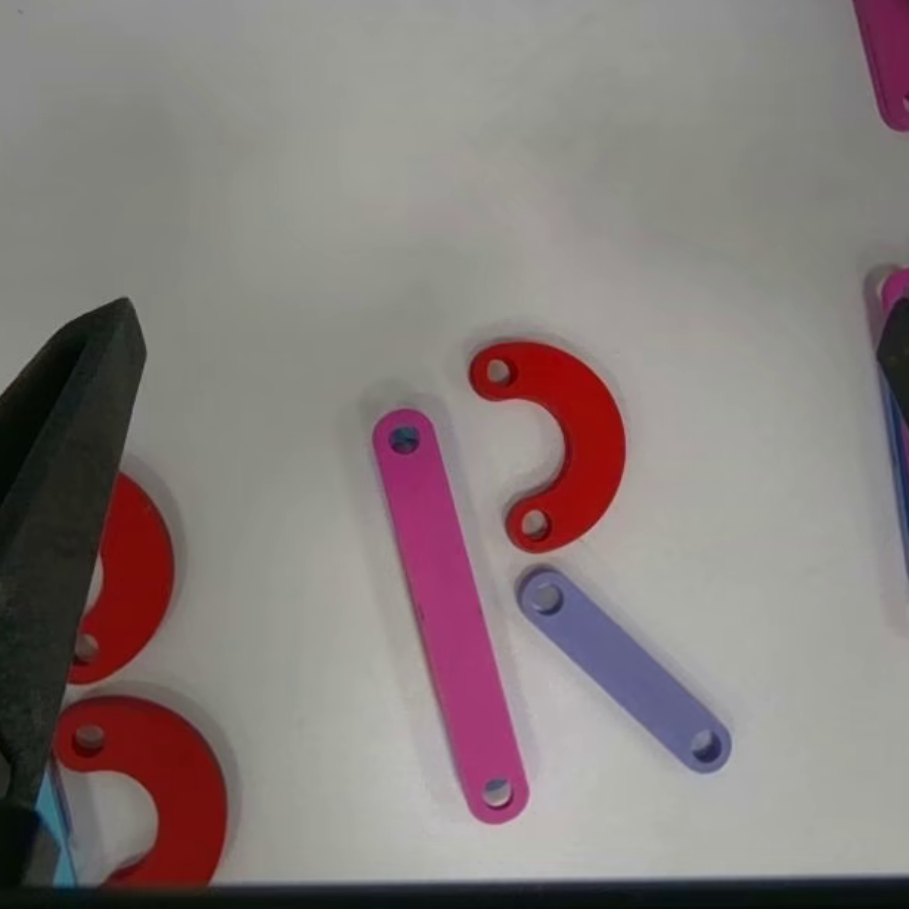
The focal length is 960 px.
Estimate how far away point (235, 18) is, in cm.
31.5
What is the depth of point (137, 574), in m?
0.288
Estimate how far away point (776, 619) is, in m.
0.319
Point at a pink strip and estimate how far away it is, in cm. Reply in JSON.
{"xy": [425, 520], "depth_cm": 29.8}
